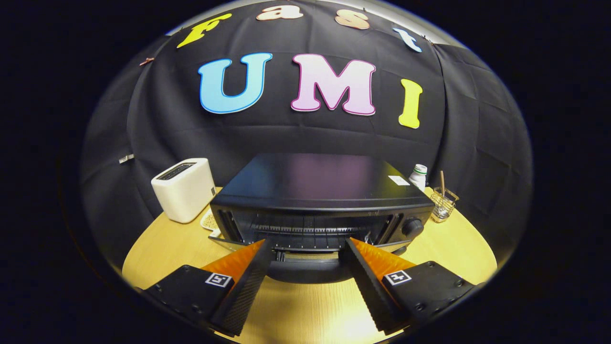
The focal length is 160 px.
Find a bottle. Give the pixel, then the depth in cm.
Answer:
(419, 176), 34.5 cm

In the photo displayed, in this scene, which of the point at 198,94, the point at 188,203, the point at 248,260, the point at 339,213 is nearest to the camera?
the point at 248,260

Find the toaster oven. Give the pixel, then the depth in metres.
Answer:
[315,210], 0.168 metres

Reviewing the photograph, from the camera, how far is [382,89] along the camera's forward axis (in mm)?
546

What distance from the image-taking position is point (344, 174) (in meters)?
0.262

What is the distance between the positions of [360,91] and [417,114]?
14.34 inches

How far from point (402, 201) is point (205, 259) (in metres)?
0.410

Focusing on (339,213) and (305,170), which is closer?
(339,213)

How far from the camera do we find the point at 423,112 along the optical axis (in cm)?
61.5

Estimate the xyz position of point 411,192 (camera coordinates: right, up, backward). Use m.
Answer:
(0.159, -0.025, -0.208)

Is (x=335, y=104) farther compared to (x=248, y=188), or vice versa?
(x=335, y=104)

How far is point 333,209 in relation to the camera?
170 mm

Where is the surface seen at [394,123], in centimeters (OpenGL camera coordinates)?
(40.2, 29.9, -62.6)

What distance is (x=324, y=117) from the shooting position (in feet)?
1.905

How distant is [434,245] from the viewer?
279 millimetres

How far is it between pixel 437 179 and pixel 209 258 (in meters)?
1.193

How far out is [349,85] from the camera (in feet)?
1.729

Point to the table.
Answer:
(458, 248)

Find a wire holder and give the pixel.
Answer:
[443,204]

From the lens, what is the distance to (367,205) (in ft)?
0.581

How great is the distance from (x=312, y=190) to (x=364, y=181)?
3.59 inches
